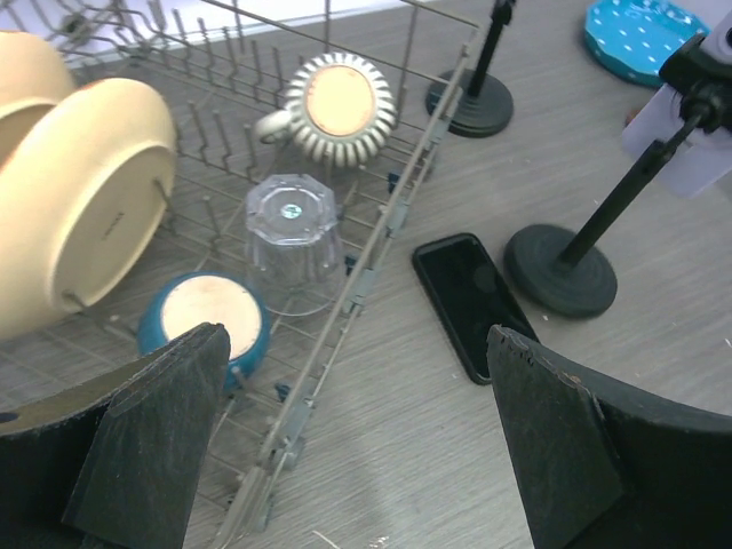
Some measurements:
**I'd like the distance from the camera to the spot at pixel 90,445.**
It's about 7.4 centimetres away.

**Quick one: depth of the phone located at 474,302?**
About 42.8 centimetres from the camera.

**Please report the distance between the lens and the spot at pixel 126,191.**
Approximately 30.1 centimetres.

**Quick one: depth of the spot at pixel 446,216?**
Somewhere near 48.6 centimetres.

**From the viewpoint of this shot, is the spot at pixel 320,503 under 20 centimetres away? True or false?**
false

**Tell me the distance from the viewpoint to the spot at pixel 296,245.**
That's 30.8 centimetres.

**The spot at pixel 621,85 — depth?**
I'd say 61.5 centimetres.

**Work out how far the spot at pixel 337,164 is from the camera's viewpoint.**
Depth: 40.0 centimetres.

